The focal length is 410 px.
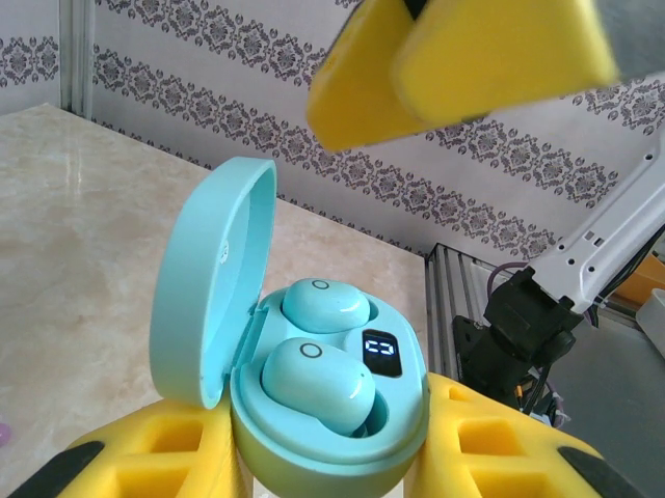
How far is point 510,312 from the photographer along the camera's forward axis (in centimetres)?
42.9

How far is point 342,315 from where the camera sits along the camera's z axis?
9.4 centimetres

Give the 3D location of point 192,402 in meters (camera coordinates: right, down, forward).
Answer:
(-0.022, 0.025, 0.067)

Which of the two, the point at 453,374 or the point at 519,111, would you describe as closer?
the point at 453,374

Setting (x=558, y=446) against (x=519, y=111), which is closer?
(x=558, y=446)

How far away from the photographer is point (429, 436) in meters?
0.066

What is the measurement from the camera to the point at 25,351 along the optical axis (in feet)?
1.111

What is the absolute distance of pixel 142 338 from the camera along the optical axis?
388 millimetres

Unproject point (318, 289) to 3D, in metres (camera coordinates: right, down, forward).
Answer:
(-0.002, 0.009, 0.100)

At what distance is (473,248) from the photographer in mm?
764

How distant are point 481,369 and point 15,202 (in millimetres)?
584

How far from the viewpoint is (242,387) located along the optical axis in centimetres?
7.4

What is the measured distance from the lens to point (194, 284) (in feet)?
0.185

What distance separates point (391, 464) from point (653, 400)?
0.731 meters

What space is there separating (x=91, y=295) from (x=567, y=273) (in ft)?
1.552

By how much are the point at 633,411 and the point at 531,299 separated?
12.09 inches

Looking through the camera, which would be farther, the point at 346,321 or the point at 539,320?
the point at 539,320

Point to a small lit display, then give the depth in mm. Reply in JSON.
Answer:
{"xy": [381, 350], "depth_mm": 89}
